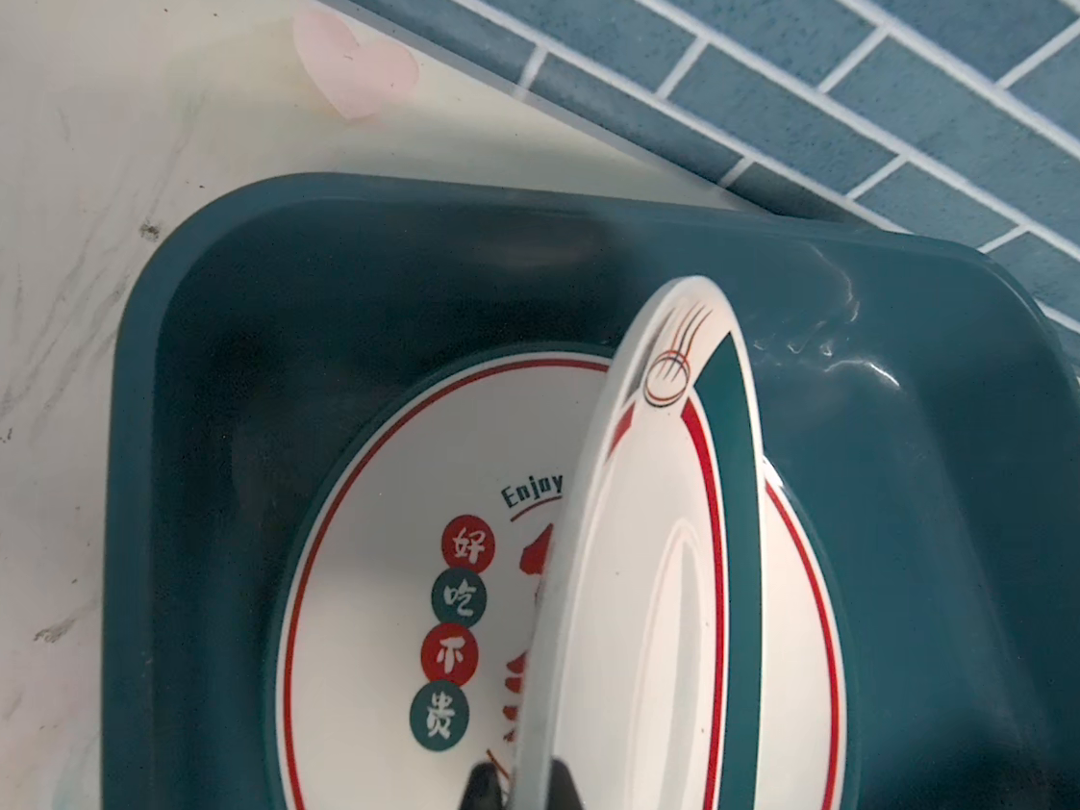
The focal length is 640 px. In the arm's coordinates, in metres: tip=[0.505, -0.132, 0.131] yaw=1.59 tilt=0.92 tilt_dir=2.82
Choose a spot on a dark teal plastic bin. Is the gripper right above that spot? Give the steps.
Dark teal plastic bin: at (1049, 784)
Where the gripper would land: (361, 749)
Offset right in the image ≈ 0.290 m
Offset up in the image ≈ -0.020 m
Image right, in the arm's axes = (cos(yaw), sin(yaw)) = (cos(1.59), sin(1.59)) = (-0.019, 1.000)
Image up, in the arm's axes = (-sin(yaw), cos(yaw)) = (-1.000, -0.019)
Move = offset right * image right + offset up * image up = 0.290 * (-0.019, 1.000) + (-0.020) * (-1.000, -0.019) = (0.014, 0.290) m
New position = tip + move = (0.505, -0.132) + (0.014, 0.290) = (0.519, 0.158) m
Distance to move = sqrt(0.014^2 + 0.290^2) = 0.290 m
Lined up (within 0.02 m)? 0.290 >= 0.02, so no
